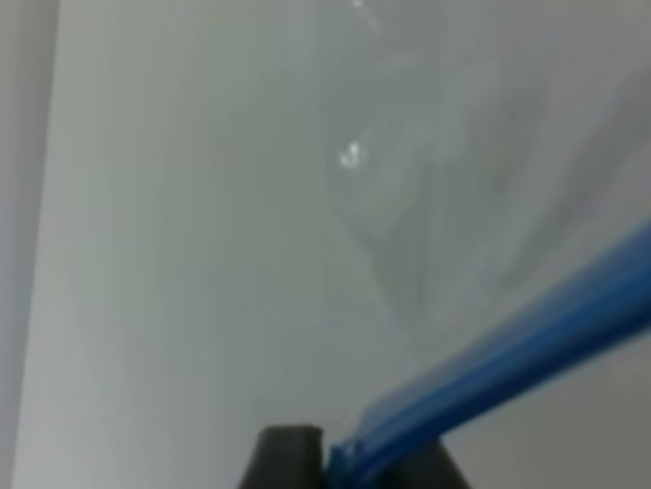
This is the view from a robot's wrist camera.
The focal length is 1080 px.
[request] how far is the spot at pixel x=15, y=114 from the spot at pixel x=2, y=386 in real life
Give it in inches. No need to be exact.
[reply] ~5in
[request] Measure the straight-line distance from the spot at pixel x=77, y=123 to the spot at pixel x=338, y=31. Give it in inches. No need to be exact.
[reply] ~5in
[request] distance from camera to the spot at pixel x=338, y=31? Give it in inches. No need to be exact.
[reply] ~10in
